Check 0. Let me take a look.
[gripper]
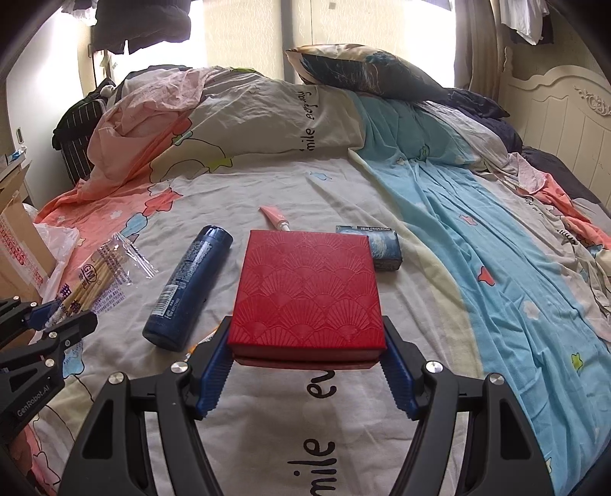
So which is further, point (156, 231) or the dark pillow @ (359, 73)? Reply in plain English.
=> When point (156, 231) and the dark pillow @ (359, 73) are compared by camera distance, the farther is the dark pillow @ (359, 73).
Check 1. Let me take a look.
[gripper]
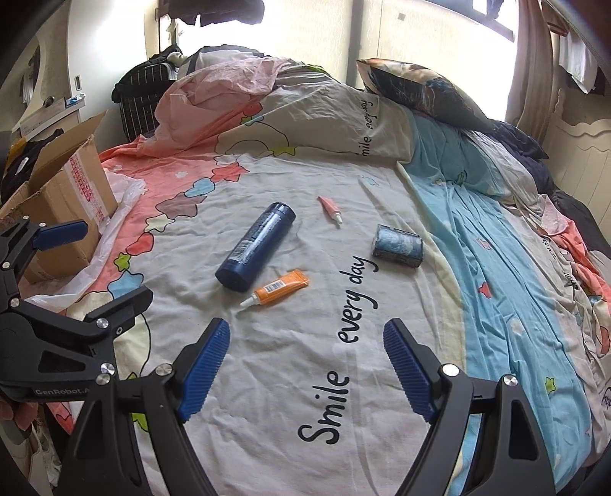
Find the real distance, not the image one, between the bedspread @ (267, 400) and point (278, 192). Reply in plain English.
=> The bedspread @ (267, 400) and point (278, 192) sit about 12.2 inches from each other.
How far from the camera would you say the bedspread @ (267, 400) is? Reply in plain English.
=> The bedspread @ (267, 400) sits 6.7 inches from the camera.
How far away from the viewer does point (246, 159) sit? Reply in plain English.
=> From the viewpoint of this photo, point (246, 159) is 18.1 inches away.
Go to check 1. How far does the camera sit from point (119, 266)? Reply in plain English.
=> From the look of it, point (119, 266) is 10.1 inches from the camera.
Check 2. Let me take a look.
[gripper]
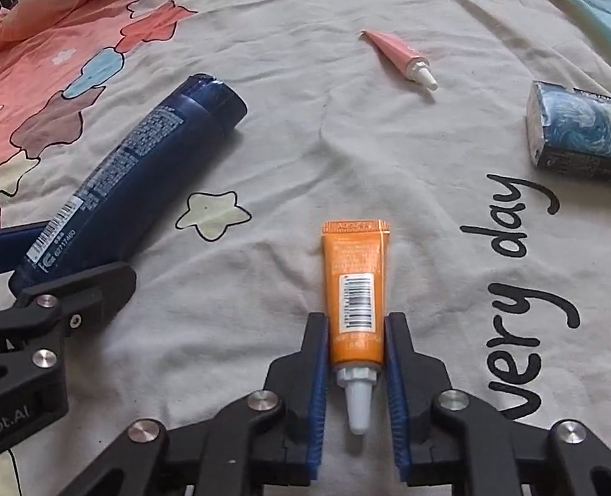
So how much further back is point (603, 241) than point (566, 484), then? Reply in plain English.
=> Along the optical axis, point (603, 241) is offset behind point (566, 484) by 3.1 inches.
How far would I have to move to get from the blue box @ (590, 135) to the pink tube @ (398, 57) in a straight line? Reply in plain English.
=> Measured in 3D, the distance from the blue box @ (590, 135) to the pink tube @ (398, 57) is 4.4 inches.
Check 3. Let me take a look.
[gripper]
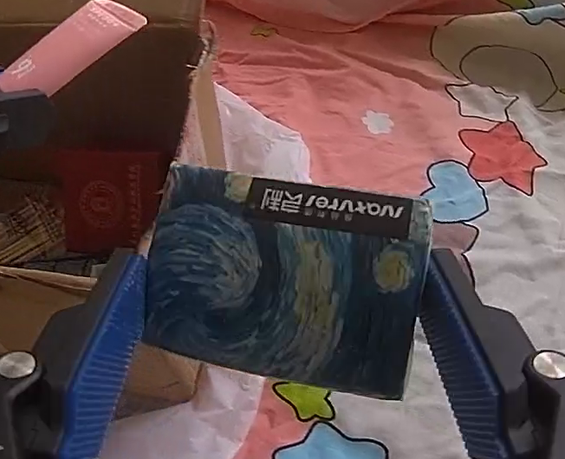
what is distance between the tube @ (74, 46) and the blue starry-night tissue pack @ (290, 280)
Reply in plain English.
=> The vector from the tube @ (74, 46) to the blue starry-night tissue pack @ (290, 280) has a length of 4.1 inches.
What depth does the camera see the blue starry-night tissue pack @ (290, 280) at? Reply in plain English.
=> Along the camera's viewing axis, the blue starry-night tissue pack @ (290, 280) is 4.5 inches out.
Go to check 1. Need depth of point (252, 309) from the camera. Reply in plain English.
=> The camera is separated from point (252, 309) by 8.9 inches.
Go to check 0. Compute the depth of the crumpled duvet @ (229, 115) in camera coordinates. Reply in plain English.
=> Along the camera's viewing axis, the crumpled duvet @ (229, 115) is 15.2 inches out.
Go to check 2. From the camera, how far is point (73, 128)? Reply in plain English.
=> From the lens, point (73, 128) is about 8.8 inches away.
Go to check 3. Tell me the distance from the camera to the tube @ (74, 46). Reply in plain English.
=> Relative to the camera, the tube @ (74, 46) sits at a depth of 6.1 inches.
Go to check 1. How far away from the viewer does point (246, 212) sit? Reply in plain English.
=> The z-distance from the camera to point (246, 212) is 13.2 inches.
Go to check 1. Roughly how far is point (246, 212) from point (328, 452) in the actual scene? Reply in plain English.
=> Between point (246, 212) and point (328, 452), the distance is 12.4 inches.
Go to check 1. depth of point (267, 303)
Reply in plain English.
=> In camera coordinates, point (267, 303) has a depth of 9.2 inches.
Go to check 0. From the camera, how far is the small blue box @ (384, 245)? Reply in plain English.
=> The small blue box @ (384, 245) appears at a camera distance of 8.5 inches.
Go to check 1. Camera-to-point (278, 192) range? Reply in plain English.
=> The range from the camera to point (278, 192) is 14.8 inches.
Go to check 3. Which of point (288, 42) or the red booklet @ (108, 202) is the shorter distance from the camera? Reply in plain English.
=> Of the two, point (288, 42) and the red booklet @ (108, 202), the one nearest the camera is the red booklet @ (108, 202).
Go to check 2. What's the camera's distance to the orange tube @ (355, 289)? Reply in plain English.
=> The camera is separated from the orange tube @ (355, 289) by 4.8 inches.
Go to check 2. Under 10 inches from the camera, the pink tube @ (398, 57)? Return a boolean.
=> true
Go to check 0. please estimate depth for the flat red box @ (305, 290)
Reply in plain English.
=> The range from the camera to the flat red box @ (305, 290) is 4.1 inches.
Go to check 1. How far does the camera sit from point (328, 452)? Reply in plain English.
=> The distance from the camera to point (328, 452) is 5.6 inches.
